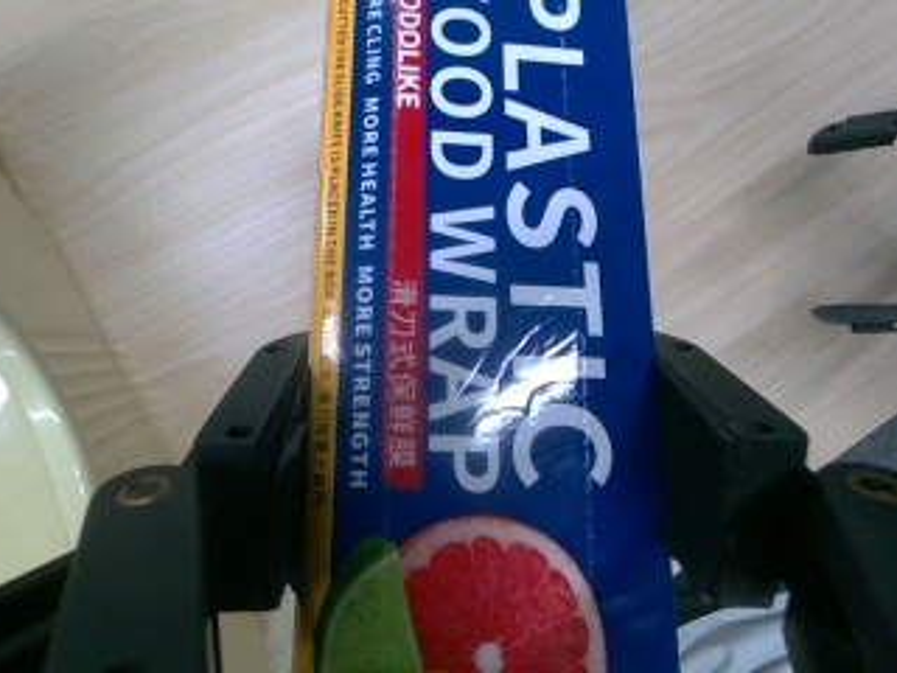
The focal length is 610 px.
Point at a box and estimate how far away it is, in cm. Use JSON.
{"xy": [486, 559], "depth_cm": 8.3}
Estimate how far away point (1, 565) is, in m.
0.299
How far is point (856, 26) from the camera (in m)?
0.395
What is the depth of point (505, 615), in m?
0.081
